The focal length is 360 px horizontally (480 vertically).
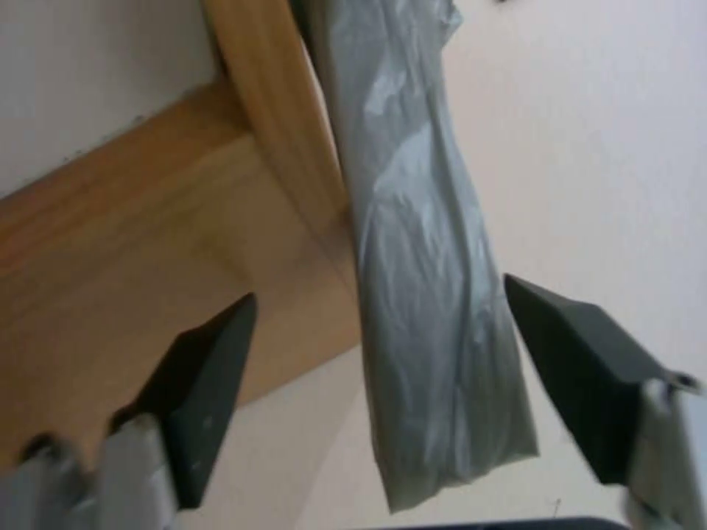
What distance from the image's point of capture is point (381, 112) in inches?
4.19

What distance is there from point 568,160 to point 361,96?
0.353 meters

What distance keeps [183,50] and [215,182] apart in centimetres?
2.1

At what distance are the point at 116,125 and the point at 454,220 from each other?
8.3 centimetres

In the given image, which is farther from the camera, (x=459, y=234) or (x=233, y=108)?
(x=459, y=234)

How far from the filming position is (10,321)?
87 millimetres

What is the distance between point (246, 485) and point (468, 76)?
40.9 cm

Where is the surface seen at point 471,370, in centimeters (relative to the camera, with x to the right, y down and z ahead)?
(3.1, 2.1, 9.4)

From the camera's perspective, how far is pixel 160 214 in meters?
0.080

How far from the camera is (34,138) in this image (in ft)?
0.215

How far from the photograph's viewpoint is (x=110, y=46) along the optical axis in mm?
63

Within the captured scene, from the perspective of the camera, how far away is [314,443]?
0.359 meters

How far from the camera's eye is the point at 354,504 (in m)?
0.345

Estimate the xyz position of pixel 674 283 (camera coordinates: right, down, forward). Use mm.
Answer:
(307, 12, 341)

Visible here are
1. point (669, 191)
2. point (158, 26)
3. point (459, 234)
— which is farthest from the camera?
point (669, 191)

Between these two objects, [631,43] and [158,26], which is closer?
[158,26]

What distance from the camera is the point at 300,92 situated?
0.225 feet

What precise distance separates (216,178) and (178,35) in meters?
0.022

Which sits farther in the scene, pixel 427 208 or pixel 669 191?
pixel 669 191

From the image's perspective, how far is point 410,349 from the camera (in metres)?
0.096

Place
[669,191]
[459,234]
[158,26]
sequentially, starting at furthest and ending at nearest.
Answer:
[669,191] → [459,234] → [158,26]

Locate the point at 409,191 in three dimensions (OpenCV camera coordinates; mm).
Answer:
(16, -17, 105)

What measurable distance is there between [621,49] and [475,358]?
0.437m
